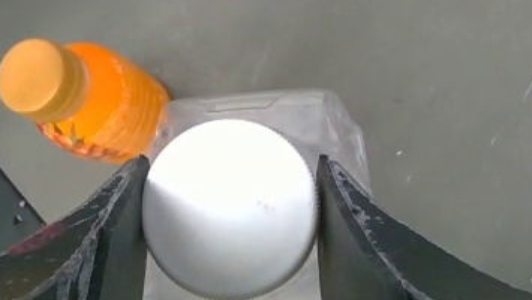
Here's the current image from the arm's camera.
> For the orange bottle to end up at the white cap near [230, 203], does it shift right or left?
right
> width of the orange bottle less than 100 mm?
yes
> Moving the white cap near [230, 203] so it sits at the orange bottle: farther from the camera, or closer to the camera?
farther
> If the robot picked up the white cap near [230, 203], which way would it have to carry it in the image to reach the orange bottle, down or up?
up
